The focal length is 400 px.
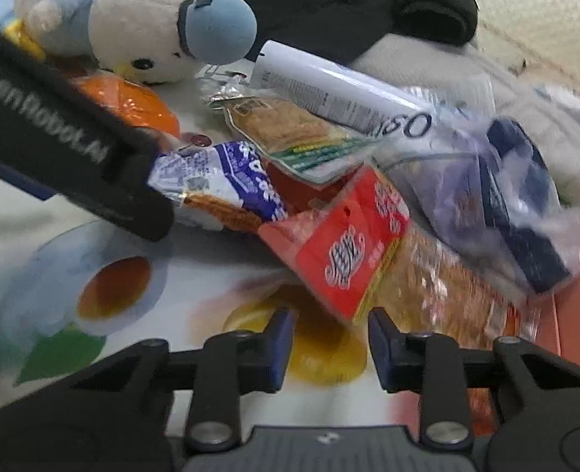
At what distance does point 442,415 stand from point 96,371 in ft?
0.23

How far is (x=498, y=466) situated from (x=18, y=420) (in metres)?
0.08

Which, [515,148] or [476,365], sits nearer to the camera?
[476,365]

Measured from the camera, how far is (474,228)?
0.858ft

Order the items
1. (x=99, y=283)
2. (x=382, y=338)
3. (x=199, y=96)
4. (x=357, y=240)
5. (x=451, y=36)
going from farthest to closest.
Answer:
(x=451, y=36)
(x=199, y=96)
(x=357, y=240)
(x=99, y=283)
(x=382, y=338)

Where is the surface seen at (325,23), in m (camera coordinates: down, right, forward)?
(-0.286, 0.042, 0.488)

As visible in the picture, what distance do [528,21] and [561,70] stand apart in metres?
0.26

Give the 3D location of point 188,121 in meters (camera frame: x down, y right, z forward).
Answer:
(-0.094, -0.086, 0.321)

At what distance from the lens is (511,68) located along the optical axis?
55.97 inches

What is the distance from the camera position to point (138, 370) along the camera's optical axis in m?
0.08

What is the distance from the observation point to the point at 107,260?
19.4 cm

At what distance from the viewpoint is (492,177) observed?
0.26 meters

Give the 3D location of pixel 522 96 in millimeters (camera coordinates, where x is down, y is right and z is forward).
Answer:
(-233, 386, 566)

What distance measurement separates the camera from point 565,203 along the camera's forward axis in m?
0.49

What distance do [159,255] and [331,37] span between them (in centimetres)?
40.7

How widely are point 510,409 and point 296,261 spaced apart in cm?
13.4

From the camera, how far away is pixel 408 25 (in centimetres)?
53.3

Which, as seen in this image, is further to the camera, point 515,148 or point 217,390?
point 515,148

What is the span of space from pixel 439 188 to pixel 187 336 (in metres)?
0.20

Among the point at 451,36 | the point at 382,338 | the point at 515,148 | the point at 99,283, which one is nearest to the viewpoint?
the point at 382,338

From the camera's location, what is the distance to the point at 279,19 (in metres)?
0.47

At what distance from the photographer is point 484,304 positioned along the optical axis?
23.7cm

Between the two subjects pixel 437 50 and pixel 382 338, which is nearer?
pixel 382 338
